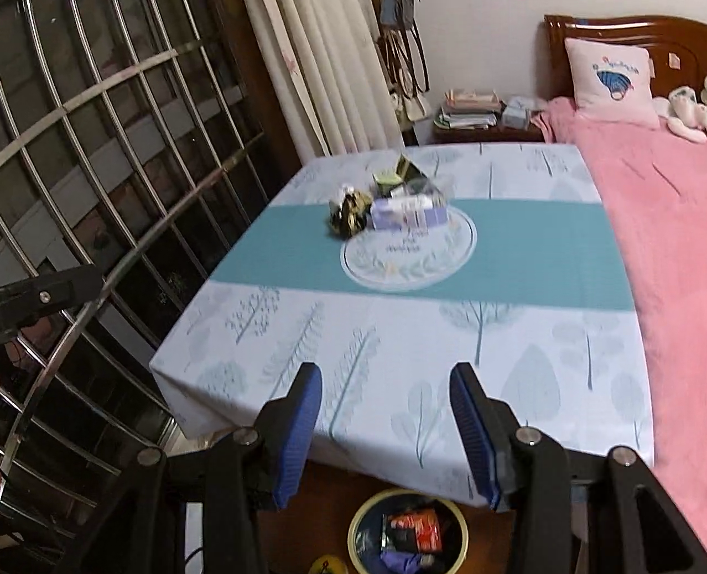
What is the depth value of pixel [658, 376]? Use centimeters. About 33.3 cm.
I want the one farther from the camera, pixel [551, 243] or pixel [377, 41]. Pixel [377, 41] is further.
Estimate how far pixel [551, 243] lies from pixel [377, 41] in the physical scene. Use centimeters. The distance is about 118.2 cm.
